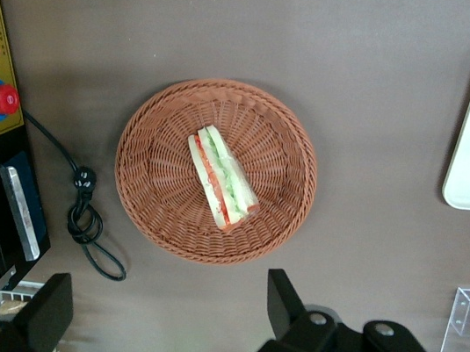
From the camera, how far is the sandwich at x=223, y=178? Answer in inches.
Approximately 18 inches

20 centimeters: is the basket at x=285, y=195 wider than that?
Yes

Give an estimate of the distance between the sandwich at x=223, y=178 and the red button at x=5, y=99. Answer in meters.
Approximately 0.33 meters

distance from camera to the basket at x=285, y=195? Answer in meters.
Approximately 0.53 meters

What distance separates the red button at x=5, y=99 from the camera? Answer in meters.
Approximately 0.48 meters

